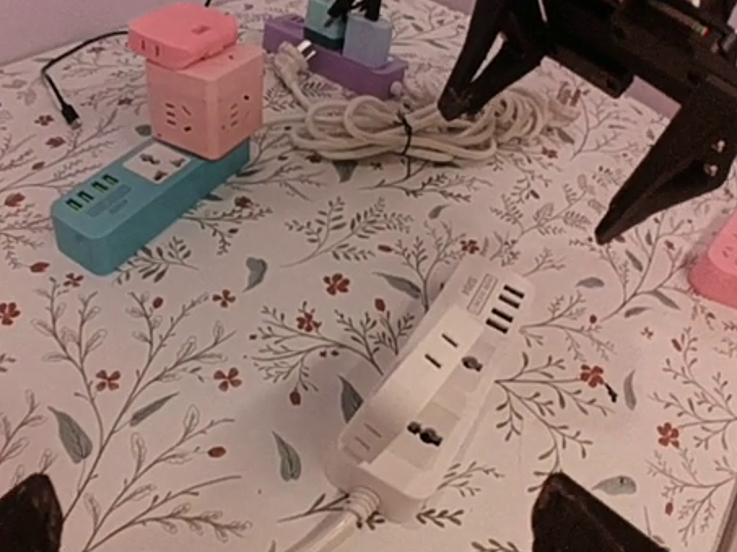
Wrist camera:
**Looking at this image, is the purple block @ x=331, y=65 placed to the right or the left of the pink cube @ x=205, y=106?**
right

**For a robot that picked up the pink cube @ x=205, y=106, which way would it carry it to reach the white plug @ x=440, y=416, left or right in the frame?**
right

**Would a 2 in gap between the fingers be wide enough for the pink cube @ x=205, y=106?**
no

**Compared to the purple block @ x=331, y=65, which way vertically is the white plug in the image, down or up?**
down

**Moving the purple block @ x=331, y=65 so it sits at the pink cube @ x=205, y=106: farther from the camera, or closer to the camera?**
closer

**is the purple block @ x=331, y=65 farther from the camera than the white plug or closer? one word please**
farther

**In the image, to move the white plug to the pink cube @ x=205, y=106, is the direction down or up?**
up

